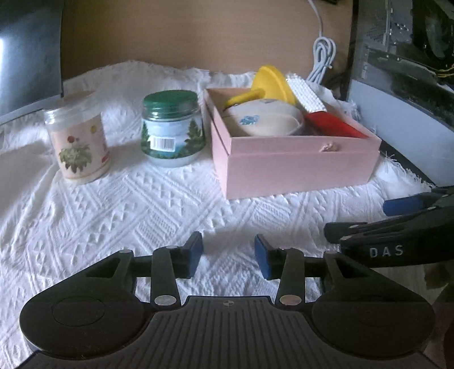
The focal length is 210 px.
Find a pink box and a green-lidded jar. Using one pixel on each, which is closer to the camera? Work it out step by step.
Pink box: pixel (298, 161), depth: about 20.6 cm
Green-lidded jar: pixel (171, 130), depth: about 22.8 cm
Depths: 20.6 < 22.8
Closer to the camera: pink box
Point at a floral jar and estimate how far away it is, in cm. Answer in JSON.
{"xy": [76, 139], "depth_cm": 19.1}
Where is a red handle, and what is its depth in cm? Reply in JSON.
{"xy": [331, 124], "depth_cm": 25.1}
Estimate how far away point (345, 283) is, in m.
0.067
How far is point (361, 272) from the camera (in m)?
0.074
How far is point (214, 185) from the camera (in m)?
0.237
